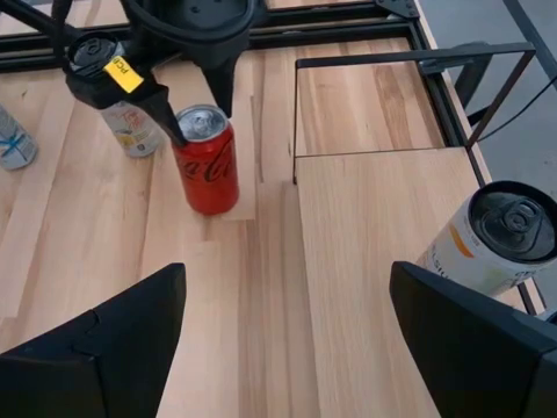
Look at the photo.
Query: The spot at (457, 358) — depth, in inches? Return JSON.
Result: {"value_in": 3.1}
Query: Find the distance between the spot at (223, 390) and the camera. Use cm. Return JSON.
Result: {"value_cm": 36.8}
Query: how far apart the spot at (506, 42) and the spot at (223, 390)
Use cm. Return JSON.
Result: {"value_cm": 211.9}
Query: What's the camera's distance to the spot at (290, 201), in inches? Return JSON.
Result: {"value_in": 18.6}
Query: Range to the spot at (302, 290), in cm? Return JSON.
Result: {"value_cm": 41.7}
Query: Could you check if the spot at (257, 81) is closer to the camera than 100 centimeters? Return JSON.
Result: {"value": true}
